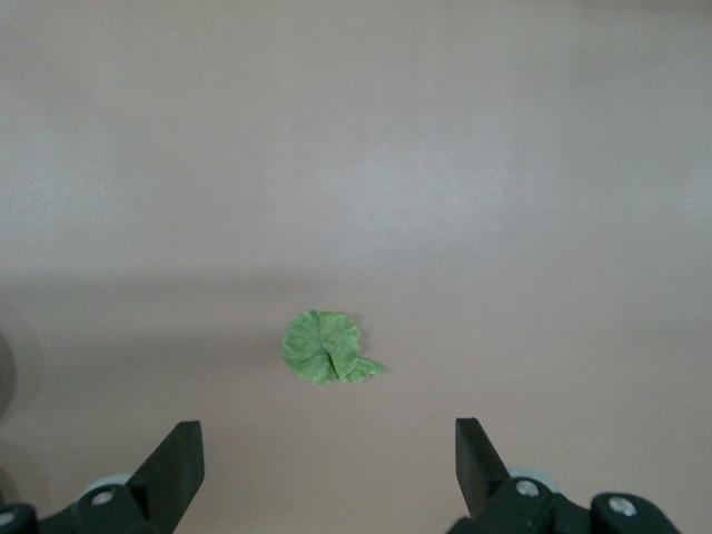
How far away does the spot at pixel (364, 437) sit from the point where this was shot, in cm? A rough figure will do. 62
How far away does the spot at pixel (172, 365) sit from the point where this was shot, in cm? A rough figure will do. 60
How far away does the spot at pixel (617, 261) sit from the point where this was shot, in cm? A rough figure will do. 61
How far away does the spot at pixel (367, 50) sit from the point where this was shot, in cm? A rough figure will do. 56
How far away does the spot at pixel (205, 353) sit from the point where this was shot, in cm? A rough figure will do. 60
